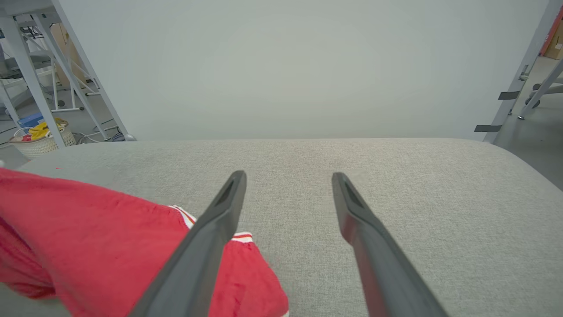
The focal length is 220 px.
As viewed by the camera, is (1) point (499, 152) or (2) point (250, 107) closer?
(1) point (499, 152)

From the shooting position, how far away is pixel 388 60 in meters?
0.51

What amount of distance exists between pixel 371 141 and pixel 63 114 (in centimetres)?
260.3

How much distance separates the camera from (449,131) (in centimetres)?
58.7

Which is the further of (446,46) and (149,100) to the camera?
(149,100)

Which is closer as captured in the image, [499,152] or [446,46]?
[499,152]

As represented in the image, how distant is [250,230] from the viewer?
257 millimetres

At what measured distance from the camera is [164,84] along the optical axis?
0.65m

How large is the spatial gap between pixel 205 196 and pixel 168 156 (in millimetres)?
163

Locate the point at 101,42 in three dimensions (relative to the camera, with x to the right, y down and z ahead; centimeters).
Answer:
(-52.0, -33.4, 60.0)

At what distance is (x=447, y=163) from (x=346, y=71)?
12.57 inches

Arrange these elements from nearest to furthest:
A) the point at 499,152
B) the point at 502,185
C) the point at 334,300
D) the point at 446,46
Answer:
1. the point at 334,300
2. the point at 502,185
3. the point at 499,152
4. the point at 446,46

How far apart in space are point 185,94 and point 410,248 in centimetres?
67.5

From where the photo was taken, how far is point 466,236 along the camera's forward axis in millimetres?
232

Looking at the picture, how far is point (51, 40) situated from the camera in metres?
1.04

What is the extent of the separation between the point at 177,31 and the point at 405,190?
2.068 ft

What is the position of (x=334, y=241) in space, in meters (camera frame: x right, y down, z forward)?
(0.059, 0.092, 0.238)

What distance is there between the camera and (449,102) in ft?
1.78

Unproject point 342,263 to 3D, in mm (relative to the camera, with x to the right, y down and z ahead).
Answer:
(63, 107, 218)

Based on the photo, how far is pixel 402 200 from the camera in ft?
0.92

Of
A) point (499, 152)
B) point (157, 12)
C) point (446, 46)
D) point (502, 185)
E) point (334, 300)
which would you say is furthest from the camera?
point (157, 12)

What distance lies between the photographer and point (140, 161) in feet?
1.33

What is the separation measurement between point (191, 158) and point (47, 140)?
1330 mm
